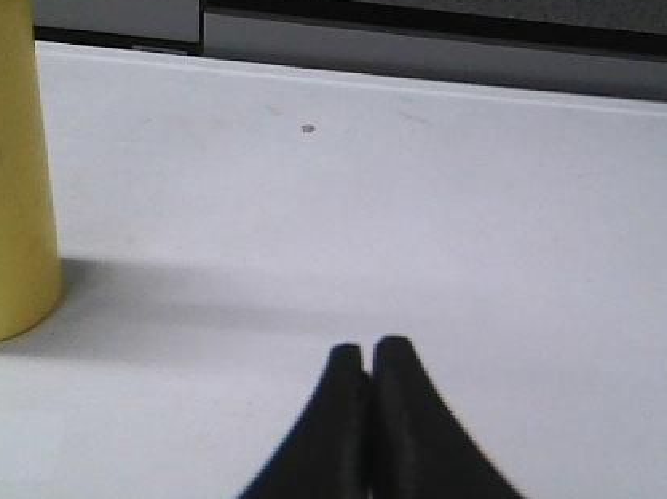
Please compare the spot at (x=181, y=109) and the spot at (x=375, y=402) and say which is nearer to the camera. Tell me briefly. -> Pretty sure it's the spot at (x=375, y=402).
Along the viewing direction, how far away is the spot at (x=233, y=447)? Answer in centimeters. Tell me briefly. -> Looks like 30.1 cm.
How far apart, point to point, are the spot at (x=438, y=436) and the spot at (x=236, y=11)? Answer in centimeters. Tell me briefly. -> Around 52.4 cm, point to point.
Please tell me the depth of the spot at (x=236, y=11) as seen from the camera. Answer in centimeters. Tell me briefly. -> It's 56.7 cm away.
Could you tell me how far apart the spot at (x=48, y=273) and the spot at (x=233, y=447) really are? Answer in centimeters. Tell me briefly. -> 11.0 cm or so.
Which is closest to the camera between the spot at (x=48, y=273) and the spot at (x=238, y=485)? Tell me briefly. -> The nearer one is the spot at (x=238, y=485).
